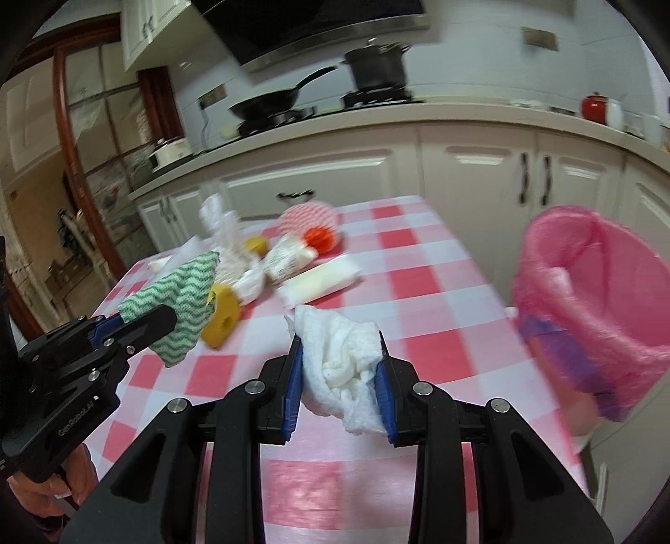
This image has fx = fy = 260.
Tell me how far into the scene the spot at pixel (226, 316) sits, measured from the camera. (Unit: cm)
roughly 27.9 centimetres
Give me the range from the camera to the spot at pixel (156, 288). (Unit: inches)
roughly 5.1 inches
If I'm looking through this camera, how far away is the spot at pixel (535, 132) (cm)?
roughly 38.3 centimetres
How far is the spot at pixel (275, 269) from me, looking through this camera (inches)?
roughly 12.7 inches
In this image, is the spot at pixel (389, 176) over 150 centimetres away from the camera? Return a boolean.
false
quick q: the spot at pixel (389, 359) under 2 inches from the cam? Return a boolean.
false
